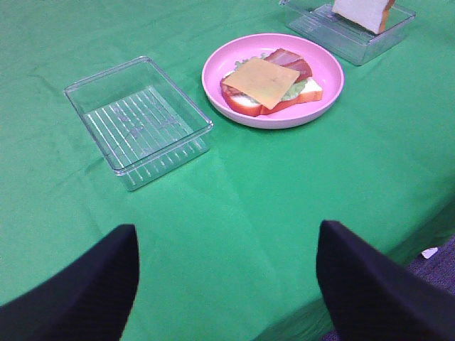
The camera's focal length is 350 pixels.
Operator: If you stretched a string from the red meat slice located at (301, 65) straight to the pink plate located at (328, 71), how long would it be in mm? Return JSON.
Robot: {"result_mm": 48}
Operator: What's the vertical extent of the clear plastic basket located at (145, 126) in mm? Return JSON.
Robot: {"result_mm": 50}
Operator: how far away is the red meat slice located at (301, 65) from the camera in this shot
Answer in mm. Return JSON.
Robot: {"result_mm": 530}
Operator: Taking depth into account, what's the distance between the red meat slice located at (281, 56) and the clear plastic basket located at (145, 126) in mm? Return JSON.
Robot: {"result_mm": 236}
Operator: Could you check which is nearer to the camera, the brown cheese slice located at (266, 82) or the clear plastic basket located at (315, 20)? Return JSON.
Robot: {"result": "brown cheese slice"}
